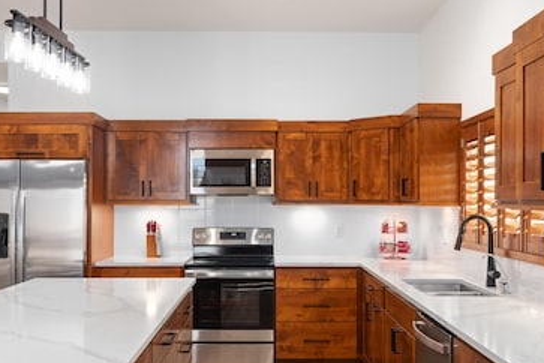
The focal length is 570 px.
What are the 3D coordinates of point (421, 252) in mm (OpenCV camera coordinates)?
(1358, 647, 5139)

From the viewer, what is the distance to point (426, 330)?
8.81 ft

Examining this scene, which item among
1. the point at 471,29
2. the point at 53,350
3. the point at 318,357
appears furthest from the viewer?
the point at 318,357

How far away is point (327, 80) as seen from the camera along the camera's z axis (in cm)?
539

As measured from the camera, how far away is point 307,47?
17.7 ft

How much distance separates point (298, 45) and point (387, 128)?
48.2 inches

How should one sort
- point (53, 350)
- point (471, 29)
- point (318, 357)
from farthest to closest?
point (318, 357) > point (471, 29) > point (53, 350)

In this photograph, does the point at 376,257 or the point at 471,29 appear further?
the point at 376,257

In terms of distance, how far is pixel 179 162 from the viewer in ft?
16.5

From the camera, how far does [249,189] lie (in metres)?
5.00

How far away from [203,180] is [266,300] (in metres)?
1.18

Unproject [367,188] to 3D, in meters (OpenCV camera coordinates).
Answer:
(0.83, 0.06, 4.93)

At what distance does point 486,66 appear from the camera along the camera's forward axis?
368cm

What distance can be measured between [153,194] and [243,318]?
4.45 ft

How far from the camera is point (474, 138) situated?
12.6 feet

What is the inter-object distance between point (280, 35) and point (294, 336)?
2755mm

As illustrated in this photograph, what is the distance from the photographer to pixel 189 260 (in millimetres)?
5045

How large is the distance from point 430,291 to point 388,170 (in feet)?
4.67

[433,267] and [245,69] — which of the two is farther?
[245,69]

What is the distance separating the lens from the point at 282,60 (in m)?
5.37

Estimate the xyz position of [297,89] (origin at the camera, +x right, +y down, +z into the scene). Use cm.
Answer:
(24, -87, 538)

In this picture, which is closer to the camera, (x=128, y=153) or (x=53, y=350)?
(x=53, y=350)

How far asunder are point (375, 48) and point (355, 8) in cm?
81
